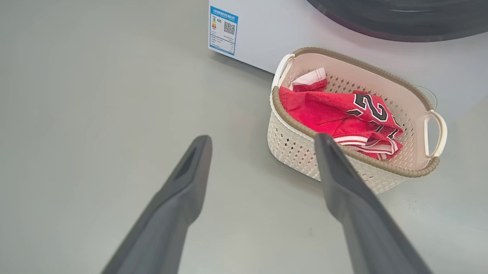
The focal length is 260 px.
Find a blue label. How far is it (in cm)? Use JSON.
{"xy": [222, 29], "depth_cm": 58.9}
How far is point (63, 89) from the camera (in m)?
0.456
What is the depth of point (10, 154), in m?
0.373
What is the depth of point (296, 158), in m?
0.474
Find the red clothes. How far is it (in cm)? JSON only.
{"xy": [330, 114], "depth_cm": 49.9}
